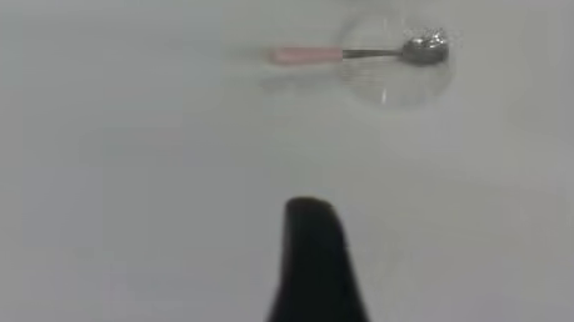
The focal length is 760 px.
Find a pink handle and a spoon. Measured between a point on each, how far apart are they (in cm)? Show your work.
Pink handle: at (289, 55), depth ≈ 58.1 cm
Spoon: at (428, 49), depth ≈ 58.3 cm
Gap in the image plane ≈ 10.5 cm
Depth gap = 58.3 − 58.1 = 0.2 cm
Total distance = √(gap in the image plane² + depth gap²) = √(10.5² + 0.2²) = 10.5 cm
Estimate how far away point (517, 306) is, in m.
0.491
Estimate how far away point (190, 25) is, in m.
0.598
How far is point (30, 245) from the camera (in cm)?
50.8
